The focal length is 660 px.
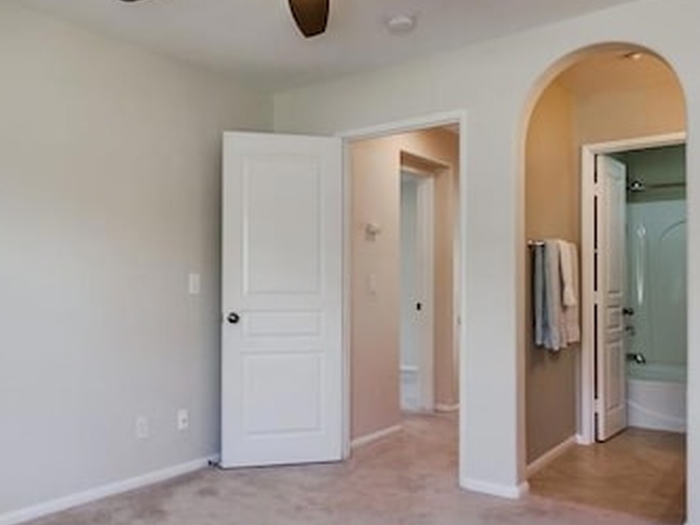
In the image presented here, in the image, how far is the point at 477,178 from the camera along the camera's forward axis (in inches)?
147

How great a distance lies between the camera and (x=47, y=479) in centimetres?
297

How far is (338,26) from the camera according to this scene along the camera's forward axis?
337 centimetres

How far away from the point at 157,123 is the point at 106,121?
0.37 metres

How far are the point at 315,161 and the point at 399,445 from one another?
2.03m

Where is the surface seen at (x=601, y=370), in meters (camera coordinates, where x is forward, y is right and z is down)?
(5.02, 1.74, 0.77)

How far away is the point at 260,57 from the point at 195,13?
70 cm

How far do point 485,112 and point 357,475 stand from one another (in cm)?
213

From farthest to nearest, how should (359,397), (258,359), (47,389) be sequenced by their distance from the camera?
1. (359,397)
2. (258,359)
3. (47,389)

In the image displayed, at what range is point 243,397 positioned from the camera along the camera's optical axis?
154 inches

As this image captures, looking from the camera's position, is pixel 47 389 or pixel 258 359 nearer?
pixel 47 389

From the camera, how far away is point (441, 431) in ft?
17.0

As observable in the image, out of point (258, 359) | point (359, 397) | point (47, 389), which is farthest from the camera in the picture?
point (359, 397)

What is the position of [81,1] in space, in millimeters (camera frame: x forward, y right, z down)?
(2933, -1228, -1191)

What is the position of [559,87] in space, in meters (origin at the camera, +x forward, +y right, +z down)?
(4.72, 1.33, -1.13)

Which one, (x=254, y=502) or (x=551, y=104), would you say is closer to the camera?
(x=254, y=502)

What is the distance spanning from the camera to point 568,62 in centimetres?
360

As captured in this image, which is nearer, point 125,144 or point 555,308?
point 125,144

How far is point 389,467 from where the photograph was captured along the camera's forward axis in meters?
4.07

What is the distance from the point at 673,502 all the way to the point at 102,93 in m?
3.59

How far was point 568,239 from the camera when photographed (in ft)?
15.9

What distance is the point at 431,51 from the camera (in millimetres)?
3817

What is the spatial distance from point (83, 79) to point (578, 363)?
3.75 metres
